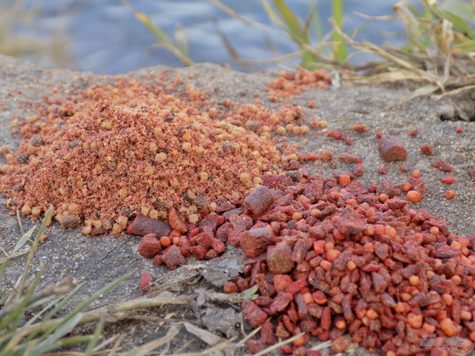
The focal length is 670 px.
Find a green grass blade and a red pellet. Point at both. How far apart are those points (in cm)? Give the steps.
Green grass blade: at (86, 303), depth ≈ 26.3 cm
Red pellet: at (391, 149), depth ≈ 36.8 cm
Gap in the image plane ≈ 15.8 cm
Depth gap = 36.8 − 26.3 = 10.5 cm
Total distance = √(gap in the image plane² + depth gap²) = √(15.8² + 10.5²) = 19.0 cm
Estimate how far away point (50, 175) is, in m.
0.342
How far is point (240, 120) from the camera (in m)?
0.399
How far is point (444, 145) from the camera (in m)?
0.378
